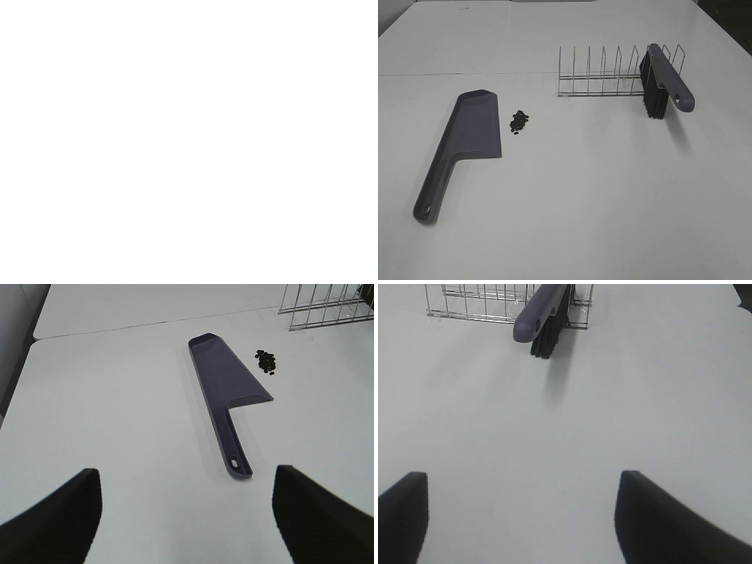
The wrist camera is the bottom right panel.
Measured against the claw, the brush at pixel [543, 304] lies right.
Depth-wise, along the approach, the brush at pixel [543, 304] lies in front of the fingers by 0.370 meters.
